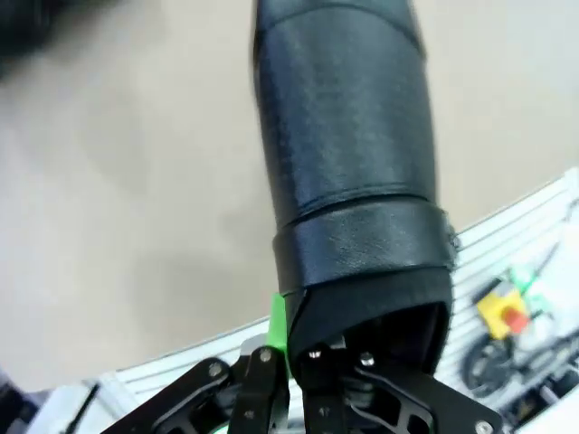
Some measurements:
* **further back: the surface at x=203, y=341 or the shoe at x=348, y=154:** The surface at x=203, y=341
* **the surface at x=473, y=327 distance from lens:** 54.3 cm
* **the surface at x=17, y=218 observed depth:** 29.3 cm
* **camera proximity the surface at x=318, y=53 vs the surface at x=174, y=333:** The surface at x=318, y=53
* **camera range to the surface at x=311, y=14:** 10.5 cm
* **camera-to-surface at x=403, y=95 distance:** 11.1 cm
